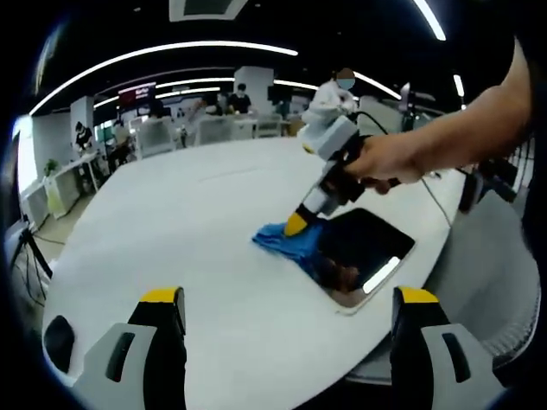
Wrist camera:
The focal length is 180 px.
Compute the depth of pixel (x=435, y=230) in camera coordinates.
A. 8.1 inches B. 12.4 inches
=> B.
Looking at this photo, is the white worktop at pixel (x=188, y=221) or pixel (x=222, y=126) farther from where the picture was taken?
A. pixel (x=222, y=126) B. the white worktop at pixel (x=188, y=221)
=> A.
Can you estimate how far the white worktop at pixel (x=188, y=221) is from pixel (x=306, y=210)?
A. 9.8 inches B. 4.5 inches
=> A.
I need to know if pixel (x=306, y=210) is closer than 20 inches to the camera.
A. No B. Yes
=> B.
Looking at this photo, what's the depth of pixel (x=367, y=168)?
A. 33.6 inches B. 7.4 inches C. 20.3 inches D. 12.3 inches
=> B.
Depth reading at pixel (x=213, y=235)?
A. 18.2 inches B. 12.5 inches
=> B.
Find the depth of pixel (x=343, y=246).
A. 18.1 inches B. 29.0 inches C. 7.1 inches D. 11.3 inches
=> D.
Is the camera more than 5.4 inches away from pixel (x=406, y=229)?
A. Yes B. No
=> A.
